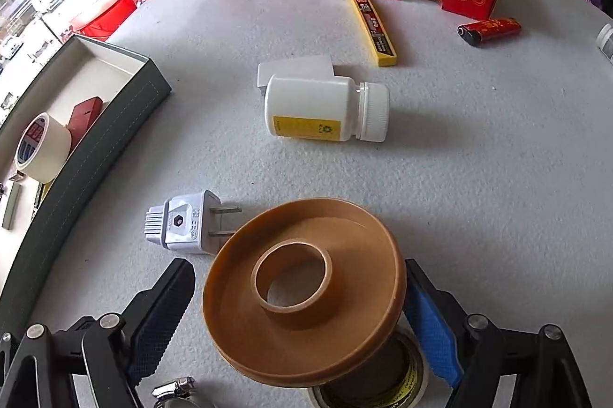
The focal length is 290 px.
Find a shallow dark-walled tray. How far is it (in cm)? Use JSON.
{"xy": [71, 163], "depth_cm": 15.1}
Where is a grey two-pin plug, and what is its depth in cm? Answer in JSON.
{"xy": [182, 224], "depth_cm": 14.0}
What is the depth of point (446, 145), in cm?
15.1
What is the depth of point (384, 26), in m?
0.198
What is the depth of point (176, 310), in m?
0.092
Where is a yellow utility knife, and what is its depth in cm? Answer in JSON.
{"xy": [373, 27], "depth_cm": 18.7}
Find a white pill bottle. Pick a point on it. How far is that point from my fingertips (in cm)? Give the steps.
Where the fingertips would meet: pixel (296, 263), depth ≈ 12.9 cm
White pill bottle: pixel (323, 109), depth ≈ 13.6 cm
Forward = object depth − fingertip depth = 13.6 − 12.9 = 0.7 cm
Right of the fingertips ≈ 1.3 cm
Down from the fingertips ≈ -7.2 cm
Distance = √(forward² + right² + down²) = √(0.7² + 1.3² + (-7.2)²) = 7.3 cm
